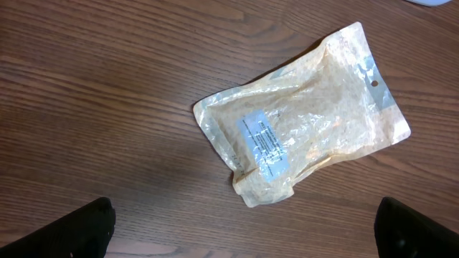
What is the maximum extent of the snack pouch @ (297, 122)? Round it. 9 in
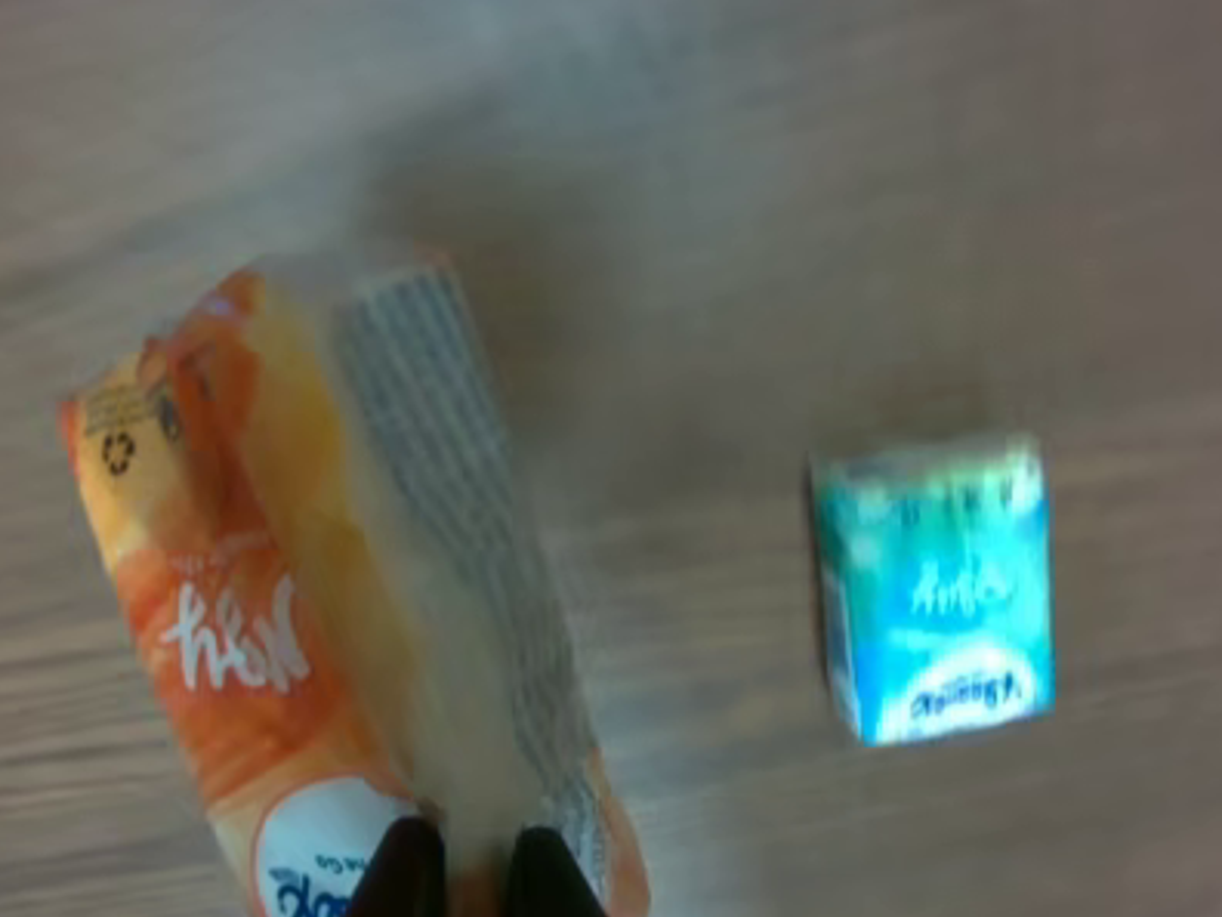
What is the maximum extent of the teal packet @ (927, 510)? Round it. 3 in
